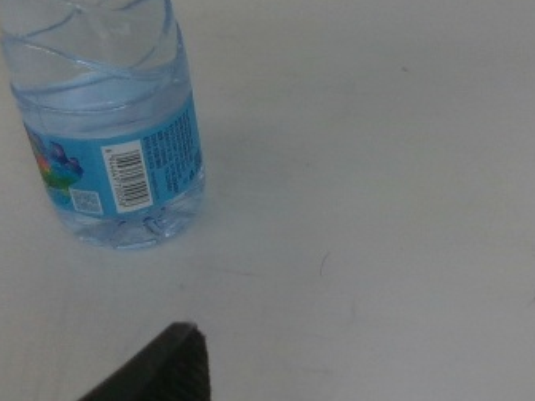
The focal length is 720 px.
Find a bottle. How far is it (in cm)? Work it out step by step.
Position in the image: (93, 42)
Edges: (12, 84), (181, 46)
Apparent size = sqrt((181 - 12)^2 + (84 - 46)^2) = 173 px
True size: about 6.0 cm
Distance from the camera = focal length * true size / apparent size = 720 * 6.0 / 173 = 25.0 cm
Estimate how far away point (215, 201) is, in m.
0.328
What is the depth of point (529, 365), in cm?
26.1
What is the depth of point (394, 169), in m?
0.349
